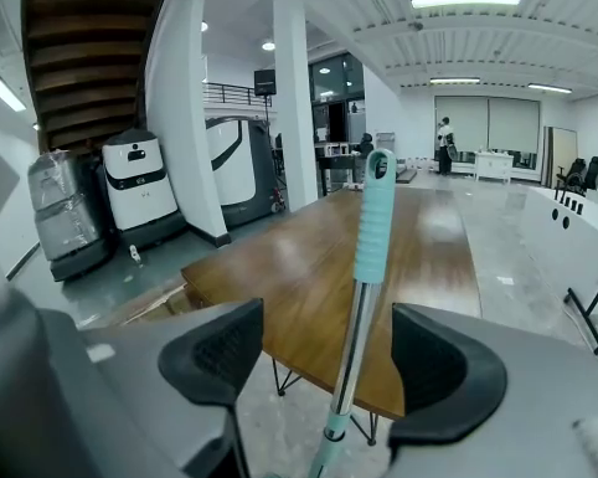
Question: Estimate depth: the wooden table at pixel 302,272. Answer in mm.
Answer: Close to 392 mm.

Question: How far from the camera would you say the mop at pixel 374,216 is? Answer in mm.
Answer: It's 117 mm away.

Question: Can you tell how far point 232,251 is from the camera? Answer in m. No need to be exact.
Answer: It's about 0.51 m away.

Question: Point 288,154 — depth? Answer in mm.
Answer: Looks like 1702 mm.

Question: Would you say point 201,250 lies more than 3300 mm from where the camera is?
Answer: nope

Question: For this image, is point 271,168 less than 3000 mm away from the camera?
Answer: yep

